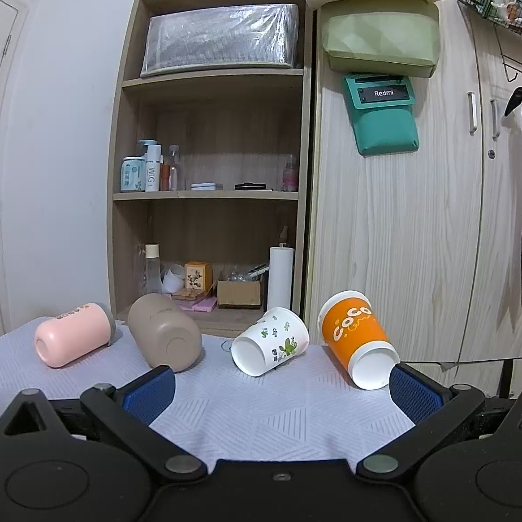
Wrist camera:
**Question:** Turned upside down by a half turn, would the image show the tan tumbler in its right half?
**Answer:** Yes.

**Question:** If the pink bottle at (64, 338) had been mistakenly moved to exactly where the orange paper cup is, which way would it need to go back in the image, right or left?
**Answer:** Left.

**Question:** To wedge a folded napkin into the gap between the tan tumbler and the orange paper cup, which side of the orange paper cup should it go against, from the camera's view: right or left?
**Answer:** Left.

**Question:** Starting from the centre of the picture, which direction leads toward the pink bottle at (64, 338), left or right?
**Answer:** Left.

